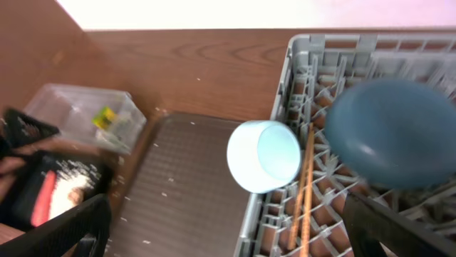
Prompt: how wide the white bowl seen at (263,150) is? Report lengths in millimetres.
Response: 114 millimetres

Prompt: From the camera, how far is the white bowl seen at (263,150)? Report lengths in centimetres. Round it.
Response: 33 centimetres

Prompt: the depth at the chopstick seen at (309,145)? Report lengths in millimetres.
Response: 453 millimetres

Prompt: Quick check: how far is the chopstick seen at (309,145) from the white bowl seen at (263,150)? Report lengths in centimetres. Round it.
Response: 17 centimetres

